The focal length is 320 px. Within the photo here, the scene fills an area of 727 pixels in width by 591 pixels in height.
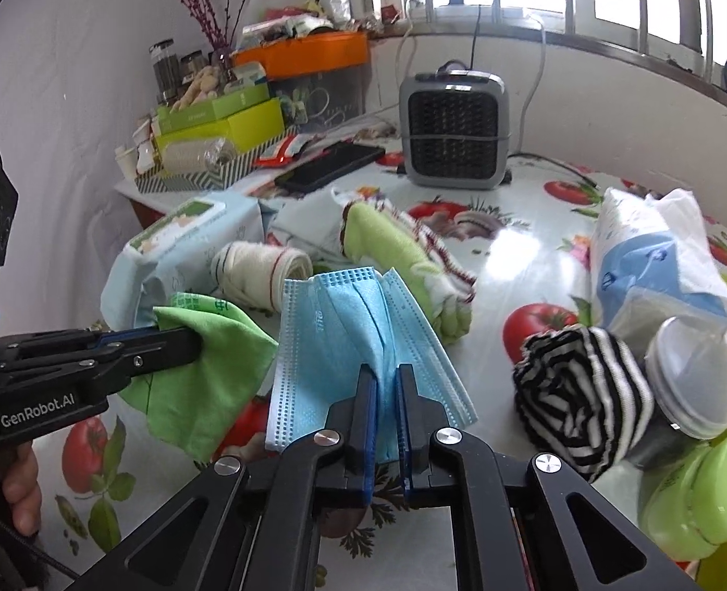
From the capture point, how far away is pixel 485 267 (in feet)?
0.779

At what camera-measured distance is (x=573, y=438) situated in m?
0.117

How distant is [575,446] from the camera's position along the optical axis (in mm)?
114

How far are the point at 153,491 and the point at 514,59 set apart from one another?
731mm

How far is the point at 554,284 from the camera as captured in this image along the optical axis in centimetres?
21.5

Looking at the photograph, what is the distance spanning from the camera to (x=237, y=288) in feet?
0.706

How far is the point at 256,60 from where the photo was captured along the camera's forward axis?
1.672 feet

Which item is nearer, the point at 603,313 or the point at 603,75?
the point at 603,313

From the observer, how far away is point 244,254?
0.706 ft

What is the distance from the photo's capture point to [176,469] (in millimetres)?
146

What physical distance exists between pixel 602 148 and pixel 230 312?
62.2cm

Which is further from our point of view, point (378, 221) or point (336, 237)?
point (336, 237)

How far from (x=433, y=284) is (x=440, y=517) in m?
0.115

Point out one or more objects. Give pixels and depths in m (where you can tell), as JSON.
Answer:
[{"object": "blue face mask", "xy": [343, 319], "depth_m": 0.127}, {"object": "green lid", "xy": [702, 496]}, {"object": "green cloth", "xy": [202, 376], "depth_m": 0.149}, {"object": "tissue pack", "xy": [650, 267], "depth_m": 0.123}, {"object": "striped black-and-white roll", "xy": [582, 392], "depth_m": 0.116}]

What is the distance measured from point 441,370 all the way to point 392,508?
7.3 centimetres

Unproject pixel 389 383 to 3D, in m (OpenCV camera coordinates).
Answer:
(0.009, 0.032, 0.113)

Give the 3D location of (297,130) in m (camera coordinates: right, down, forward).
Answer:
(-0.133, -0.325, 0.566)

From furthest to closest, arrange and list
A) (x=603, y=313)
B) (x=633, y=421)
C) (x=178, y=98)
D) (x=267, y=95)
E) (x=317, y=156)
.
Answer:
1. (x=178, y=98)
2. (x=267, y=95)
3. (x=317, y=156)
4. (x=603, y=313)
5. (x=633, y=421)
